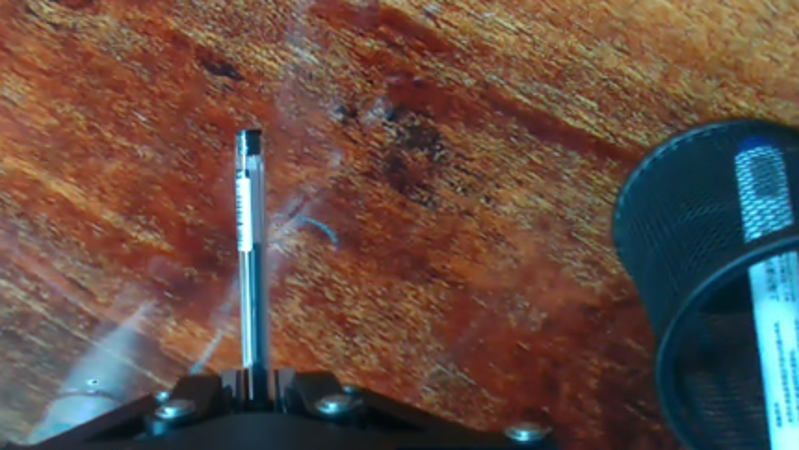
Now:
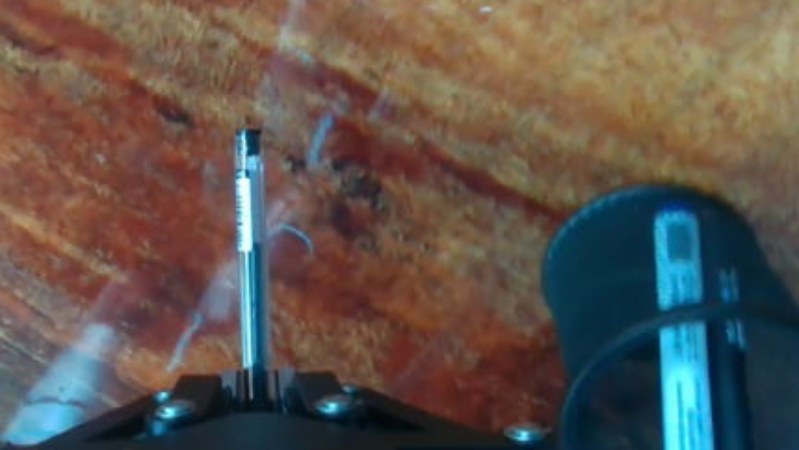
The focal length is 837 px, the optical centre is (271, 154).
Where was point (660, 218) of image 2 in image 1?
[745, 151]
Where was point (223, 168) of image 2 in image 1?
[270, 123]
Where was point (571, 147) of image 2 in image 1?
[643, 83]
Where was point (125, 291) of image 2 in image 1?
[169, 258]
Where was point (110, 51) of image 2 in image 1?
[150, 0]
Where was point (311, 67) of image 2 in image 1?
[362, 9]
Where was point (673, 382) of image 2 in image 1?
[769, 322]
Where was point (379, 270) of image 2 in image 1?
[437, 226]
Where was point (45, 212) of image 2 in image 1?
[84, 178]
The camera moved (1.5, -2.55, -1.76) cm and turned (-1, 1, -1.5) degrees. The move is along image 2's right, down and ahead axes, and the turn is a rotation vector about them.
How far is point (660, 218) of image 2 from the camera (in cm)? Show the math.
In image 1: (745, 151)
Lens distortion: small
Without the rotation = (745, 151) rotated by (1, -1, 1.5) degrees = (726, 149)
Disparity in y = 149 - 218 = -69 px
Pixels from centre = 149 - 154 = -5 px
Depth = (focal length · move down - pixels from centre · move ahead) / disparity = (837 · (-2.55) - (-5) · (-1.76)) / (-69) = (-2134.35 - 8.8) / (-69) = -2143.15 / (-69) = 31.1 cm
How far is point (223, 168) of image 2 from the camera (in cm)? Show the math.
In image 1: (270, 123)
Lens distortion: small
Without the rotation = (270, 123) rotated by (1, -1, 1.5) degrees = (256, 108)
Disparity in y = 108 - 168 = -60 px
Pixels from centre = 108 - 154 = -46 px
Depth = (focal length · move down - pixels from centre · move ahead) / disparity = (837 · (-2.55) - (-46) · (-1.76)) / (-60) = (-2134.35 - 80.96) / (-60) = -2215.31 / (-60) = 36.9 cm
